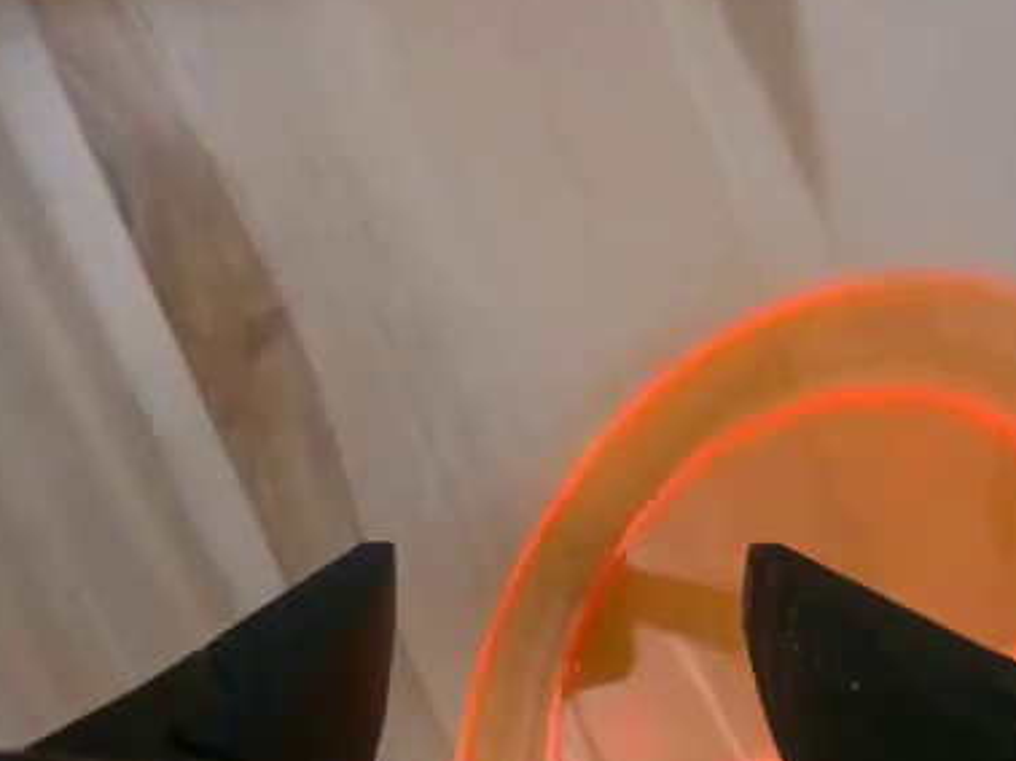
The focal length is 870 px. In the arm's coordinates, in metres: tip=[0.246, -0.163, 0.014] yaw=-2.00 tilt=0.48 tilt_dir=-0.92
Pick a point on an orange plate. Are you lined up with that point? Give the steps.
Orange plate: at (917, 512)
Spot straight below the gripper: (525, 565)
Offset right in the picture: about 0.073 m
Offset up in the picture: about 0.008 m
Picture right, in the arm's axes = (cos(yaw), sin(yaw)) = (cos(-2.00), sin(-2.00)) = (-0.416, -0.909)
Picture up, in the arm's axes = (-sin(yaw), cos(yaw)) = (0.909, -0.416)
Move = offset right * picture right + offset up * picture up = 0.073 * (-0.416, -0.909) + 0.008 * (0.909, -0.416) = (-0.023, -0.070) m
New position = tip + move = (0.246, -0.163) + (-0.023, -0.070) = (0.223, -0.233) m
Distance to move = sqrt((-0.023)^2 + (-0.070)^2) = 0.074 m
Lined up (within 0.02 m)? 0.074 >= 0.02, so no
